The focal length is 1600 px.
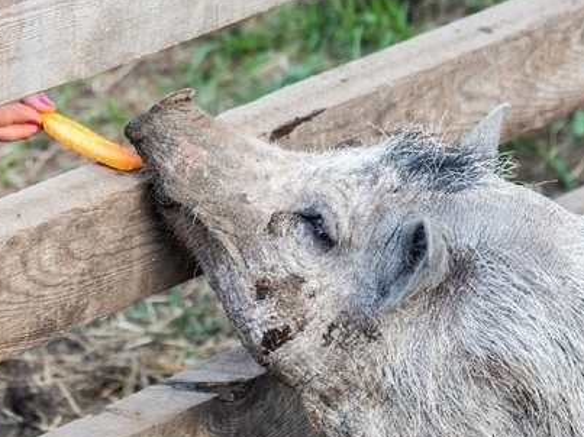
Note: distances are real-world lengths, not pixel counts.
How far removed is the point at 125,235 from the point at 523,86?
1.16m

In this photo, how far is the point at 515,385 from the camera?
2.99 meters

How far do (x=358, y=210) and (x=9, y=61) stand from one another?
2.50 feet

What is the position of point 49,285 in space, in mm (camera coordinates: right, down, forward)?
(-452, 126, 2983)

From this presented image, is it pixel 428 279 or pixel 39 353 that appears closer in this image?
pixel 428 279

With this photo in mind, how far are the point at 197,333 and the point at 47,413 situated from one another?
622mm

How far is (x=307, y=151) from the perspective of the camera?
129 inches

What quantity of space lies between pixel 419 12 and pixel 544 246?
3.21 meters

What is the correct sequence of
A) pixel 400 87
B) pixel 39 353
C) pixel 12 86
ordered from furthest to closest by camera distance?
pixel 39 353, pixel 400 87, pixel 12 86

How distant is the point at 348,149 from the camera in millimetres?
3205

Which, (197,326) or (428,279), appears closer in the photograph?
(428,279)

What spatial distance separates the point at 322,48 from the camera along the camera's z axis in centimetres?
603

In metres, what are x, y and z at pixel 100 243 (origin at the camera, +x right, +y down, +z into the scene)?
(-0.37, 0.05, 3.07)

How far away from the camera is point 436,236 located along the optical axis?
2.93m

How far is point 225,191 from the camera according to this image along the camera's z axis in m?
3.06

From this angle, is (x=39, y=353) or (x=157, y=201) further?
(x=39, y=353)

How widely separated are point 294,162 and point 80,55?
0.52m

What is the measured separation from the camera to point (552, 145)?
5.74 metres

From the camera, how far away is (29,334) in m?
2.99

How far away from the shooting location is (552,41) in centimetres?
380

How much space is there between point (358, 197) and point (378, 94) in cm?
42

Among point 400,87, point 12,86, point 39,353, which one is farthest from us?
point 39,353

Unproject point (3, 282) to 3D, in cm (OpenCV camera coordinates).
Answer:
(-52, 12, 290)
